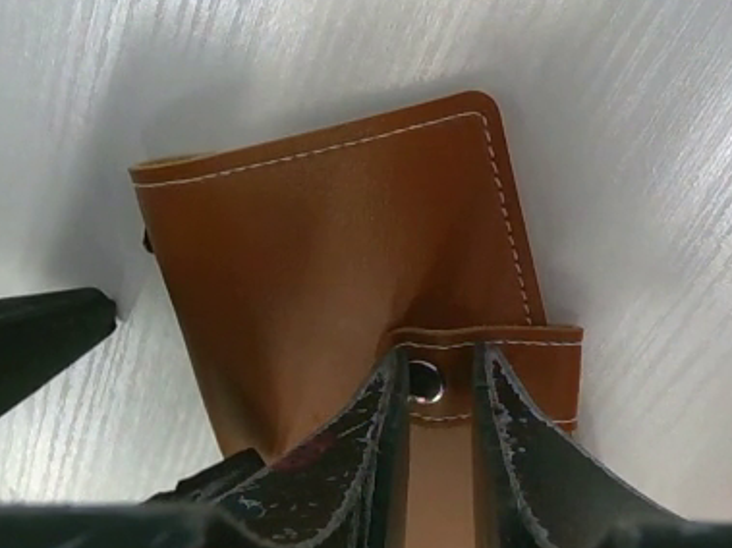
In this image, the depth of the point at (x=82, y=209) is roughly 170 mm.
In this image, the depth of the point at (x=505, y=352) is roughly 145 mm.
In this image, the depth of the point at (x=545, y=473) is roughly 84 mm.
In this image, the depth of the point at (x=619, y=72) is roughly 125 mm.
In this image, the depth of the point at (x=292, y=124) is roughly 147 mm.
In this image, the depth of the point at (x=443, y=402) is roughly 152 mm.
From the viewpoint of this photo, the point at (x=557, y=184) is 137 mm away.
